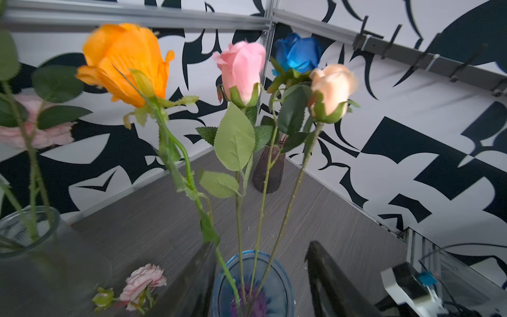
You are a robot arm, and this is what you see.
Is it false or true that the peach rose at pixel (57, 135) lies on the side of the green leaf at pixel (235, 138) opposite the right?
1) true
2) false
1
Should someone push the peach rose at pixel (57, 135) rightward, as the camera sees it, to bring it within the gripper's reach?
1) yes
2) no
1
